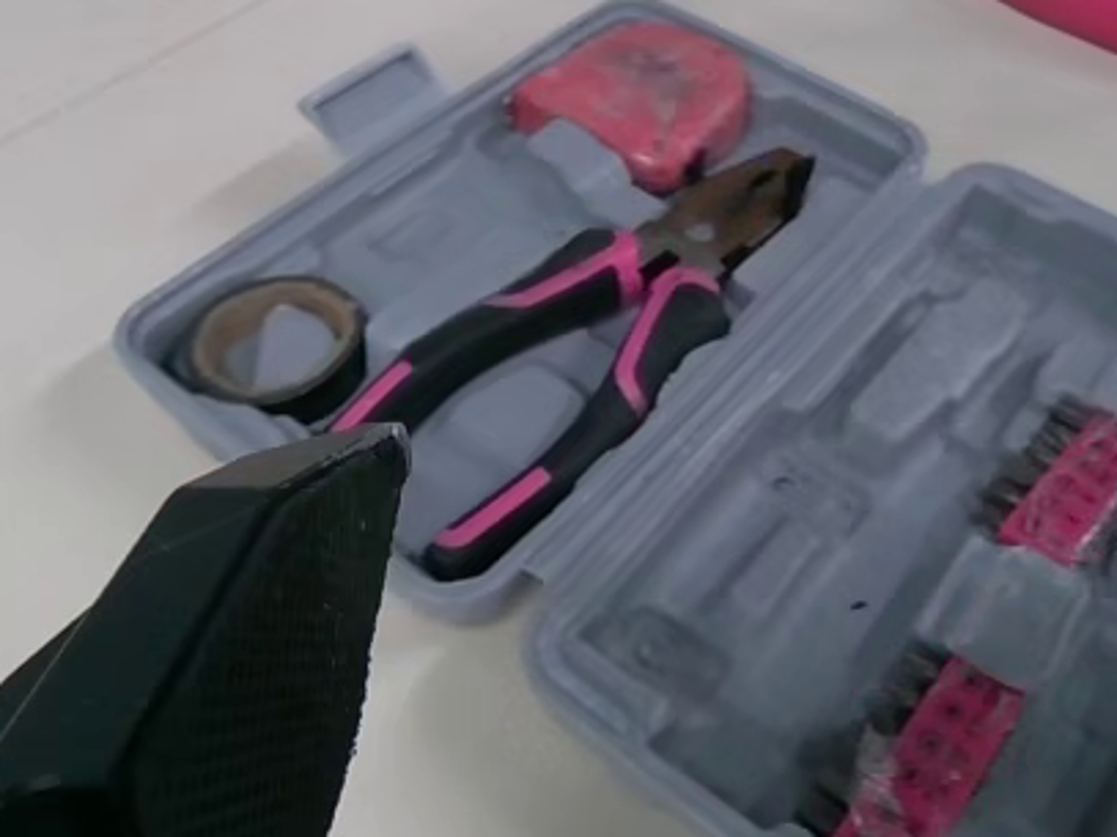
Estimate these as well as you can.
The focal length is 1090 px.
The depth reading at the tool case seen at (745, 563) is 0.232 m.
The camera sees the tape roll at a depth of 0.267 m.
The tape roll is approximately 0.043 m in width.
